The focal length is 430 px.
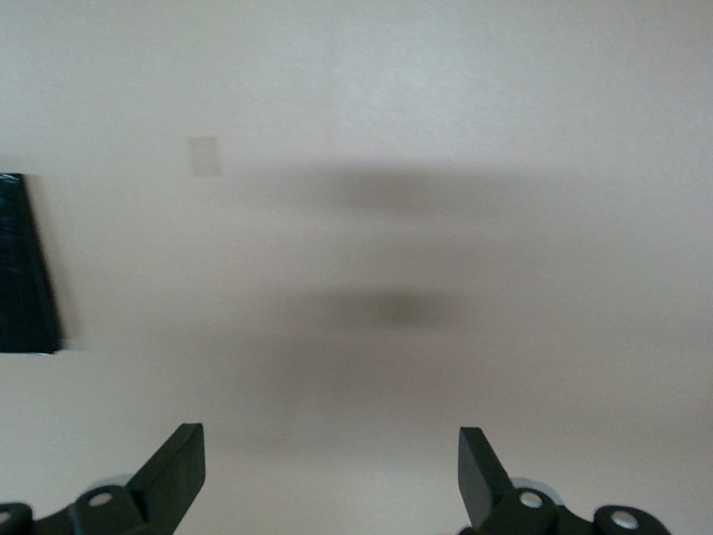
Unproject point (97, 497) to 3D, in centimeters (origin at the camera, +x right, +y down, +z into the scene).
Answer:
(-6.4, 5.5, 10.4)

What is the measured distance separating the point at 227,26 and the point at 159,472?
0.290 meters

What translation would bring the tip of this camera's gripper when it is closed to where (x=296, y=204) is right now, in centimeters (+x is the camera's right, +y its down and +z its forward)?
(-3.8, -11.4, 16.8)

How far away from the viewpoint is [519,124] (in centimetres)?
30.1

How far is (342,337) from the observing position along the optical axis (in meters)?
0.364

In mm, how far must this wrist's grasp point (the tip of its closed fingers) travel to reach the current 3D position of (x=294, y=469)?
284

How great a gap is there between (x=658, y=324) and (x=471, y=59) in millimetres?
250

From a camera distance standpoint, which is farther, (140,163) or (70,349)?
(70,349)

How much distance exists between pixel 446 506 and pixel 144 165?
404 mm

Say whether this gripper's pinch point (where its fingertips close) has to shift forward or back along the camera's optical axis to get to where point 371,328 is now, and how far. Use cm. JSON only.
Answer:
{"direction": "forward", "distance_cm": 19.6}

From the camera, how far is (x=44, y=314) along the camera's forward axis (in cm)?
37.2

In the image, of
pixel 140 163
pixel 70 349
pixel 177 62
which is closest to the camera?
pixel 177 62

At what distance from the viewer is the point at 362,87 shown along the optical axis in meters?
0.302

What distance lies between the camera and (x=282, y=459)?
41.0 cm

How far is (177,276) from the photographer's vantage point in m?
0.360

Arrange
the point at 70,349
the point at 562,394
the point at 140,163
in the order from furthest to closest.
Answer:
the point at 70,349 > the point at 562,394 > the point at 140,163

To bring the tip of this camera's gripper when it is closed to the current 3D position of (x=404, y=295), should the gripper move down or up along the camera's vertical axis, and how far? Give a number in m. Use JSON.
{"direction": "up", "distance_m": 0.043}

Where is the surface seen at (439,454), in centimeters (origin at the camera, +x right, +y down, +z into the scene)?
(7.3, 16.6, 39.3)

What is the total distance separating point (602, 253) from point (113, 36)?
0.391m

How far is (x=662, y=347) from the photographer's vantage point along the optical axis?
0.343m

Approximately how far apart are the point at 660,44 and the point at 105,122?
393 mm

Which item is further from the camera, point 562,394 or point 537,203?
point 562,394

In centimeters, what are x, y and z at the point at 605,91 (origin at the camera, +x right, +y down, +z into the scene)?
(16.6, -12.2, 29.0)

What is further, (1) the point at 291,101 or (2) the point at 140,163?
(2) the point at 140,163

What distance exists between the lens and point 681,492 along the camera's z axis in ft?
1.258

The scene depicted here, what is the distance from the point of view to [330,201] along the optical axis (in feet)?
1.082

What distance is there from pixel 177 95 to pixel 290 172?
0.322 ft
